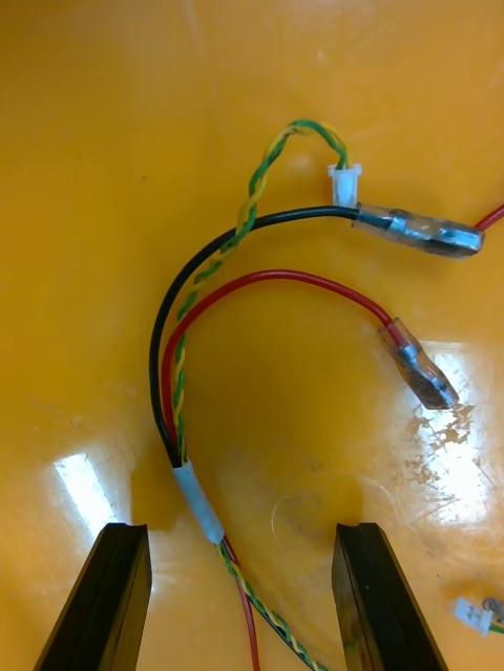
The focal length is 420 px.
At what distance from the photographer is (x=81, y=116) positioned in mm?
78

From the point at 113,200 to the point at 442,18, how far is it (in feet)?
0.220

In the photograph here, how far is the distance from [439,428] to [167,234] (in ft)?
0.245

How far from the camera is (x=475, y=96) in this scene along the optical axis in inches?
2.89

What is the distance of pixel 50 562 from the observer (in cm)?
11.4

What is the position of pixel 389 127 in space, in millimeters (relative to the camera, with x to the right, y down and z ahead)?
(27, -38, 76)

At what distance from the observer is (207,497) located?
0.105m

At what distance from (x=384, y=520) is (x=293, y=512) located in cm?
2.3

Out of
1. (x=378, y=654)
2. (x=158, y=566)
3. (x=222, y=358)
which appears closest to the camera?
(x=378, y=654)

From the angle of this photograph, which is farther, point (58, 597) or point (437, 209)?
point (58, 597)

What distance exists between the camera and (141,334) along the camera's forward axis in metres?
0.091

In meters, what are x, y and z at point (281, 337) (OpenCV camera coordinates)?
(0.008, 0.000, 0.090)

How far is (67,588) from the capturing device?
117 mm

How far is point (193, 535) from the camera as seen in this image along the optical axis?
4.28 inches

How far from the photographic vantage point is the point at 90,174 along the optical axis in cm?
8.1

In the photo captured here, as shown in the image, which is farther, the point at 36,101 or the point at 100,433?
the point at 100,433

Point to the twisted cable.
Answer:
[197, 500]
